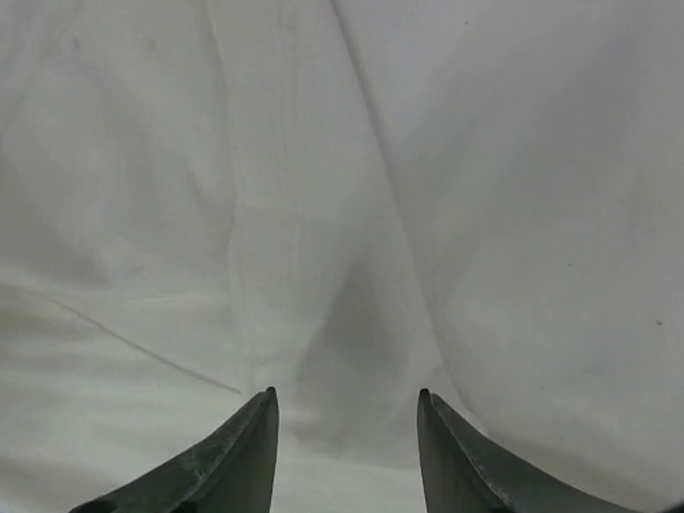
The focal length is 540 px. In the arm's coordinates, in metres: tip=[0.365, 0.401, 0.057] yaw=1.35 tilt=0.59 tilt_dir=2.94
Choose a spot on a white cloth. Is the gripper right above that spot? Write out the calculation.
White cloth: at (534, 206)
Spot straight below the gripper: (347, 362)
Offset right in the picture: about 0.060 m
Offset up in the picture: about 0.052 m
Picture right, in the arm's axes = (cos(yaw), sin(yaw)) = (cos(1.35), sin(1.35)) = (0.219, 0.976)
Picture up, in the arm's axes = (-sin(yaw), cos(yaw)) = (-0.976, 0.219)
Move = offset right * picture right + offset up * picture up = 0.060 * (0.219, 0.976) + 0.052 * (-0.976, 0.219) = (-0.038, 0.070) m
Goal = tip + move = (0.365, 0.401) + (-0.038, 0.070) = (0.327, 0.471) m
Distance to move = sqrt((-0.038)^2 + 0.070^2) = 0.080 m
Lined up (within 0.02 m)? 0.080 >= 0.02, so no
